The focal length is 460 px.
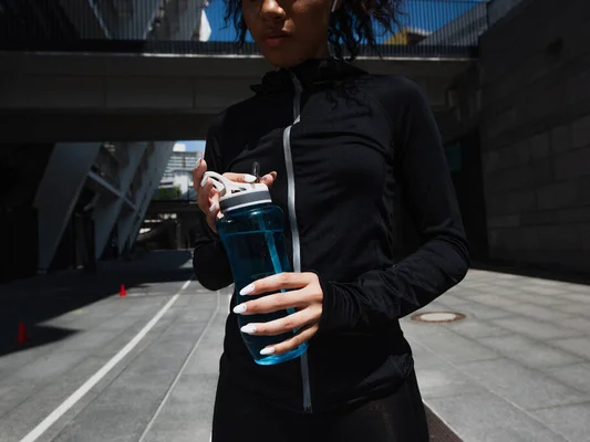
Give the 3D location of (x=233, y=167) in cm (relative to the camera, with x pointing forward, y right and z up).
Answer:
(134, -18, 16)

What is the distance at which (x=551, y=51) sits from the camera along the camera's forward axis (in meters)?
11.7

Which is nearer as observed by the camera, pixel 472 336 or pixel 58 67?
pixel 472 336

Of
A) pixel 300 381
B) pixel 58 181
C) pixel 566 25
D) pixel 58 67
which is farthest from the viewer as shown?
pixel 58 181

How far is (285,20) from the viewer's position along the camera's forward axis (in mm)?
1235

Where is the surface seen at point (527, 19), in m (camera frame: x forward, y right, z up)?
(12.69, 6.47, 5.62)

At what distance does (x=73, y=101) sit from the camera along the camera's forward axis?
45.9 ft

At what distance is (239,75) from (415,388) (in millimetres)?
13928

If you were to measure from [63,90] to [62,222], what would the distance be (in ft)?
34.0

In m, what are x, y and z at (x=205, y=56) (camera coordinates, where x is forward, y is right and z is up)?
(13.10, -2.53, 4.64)

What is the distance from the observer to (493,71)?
14.2 meters

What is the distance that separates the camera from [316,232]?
1.17m

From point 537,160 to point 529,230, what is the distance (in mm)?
1957

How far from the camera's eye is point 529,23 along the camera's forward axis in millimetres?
12573

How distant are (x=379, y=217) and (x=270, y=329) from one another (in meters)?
0.48

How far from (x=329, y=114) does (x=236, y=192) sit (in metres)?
0.43

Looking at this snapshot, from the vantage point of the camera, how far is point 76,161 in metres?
22.0

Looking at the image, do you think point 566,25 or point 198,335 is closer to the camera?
point 198,335

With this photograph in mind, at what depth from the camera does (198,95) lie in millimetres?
14479

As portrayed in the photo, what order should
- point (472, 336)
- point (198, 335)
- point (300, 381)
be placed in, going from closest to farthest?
point (300, 381) → point (472, 336) → point (198, 335)

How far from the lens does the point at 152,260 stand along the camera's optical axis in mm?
34251

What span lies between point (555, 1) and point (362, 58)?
16.8 ft

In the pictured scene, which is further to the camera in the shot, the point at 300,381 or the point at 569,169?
the point at 569,169
